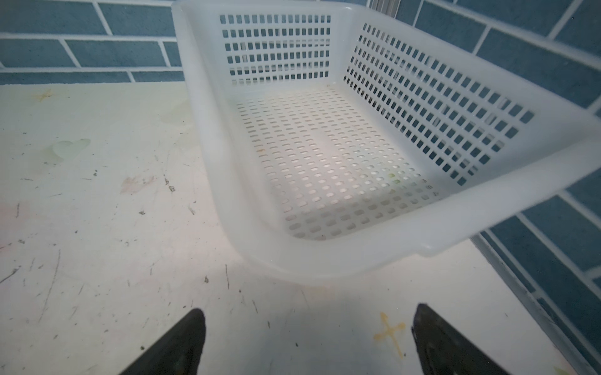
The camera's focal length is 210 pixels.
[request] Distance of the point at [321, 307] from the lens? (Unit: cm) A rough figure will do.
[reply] Roughly 16cm.
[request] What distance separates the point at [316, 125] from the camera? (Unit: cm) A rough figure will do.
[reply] Depth: 30cm.
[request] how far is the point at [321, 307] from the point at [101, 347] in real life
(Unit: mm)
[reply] Roughly 143mm in a straight line.
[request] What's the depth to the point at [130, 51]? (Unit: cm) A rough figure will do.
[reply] Around 34cm.
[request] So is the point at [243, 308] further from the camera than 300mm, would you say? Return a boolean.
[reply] False
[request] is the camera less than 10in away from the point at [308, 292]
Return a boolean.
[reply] True
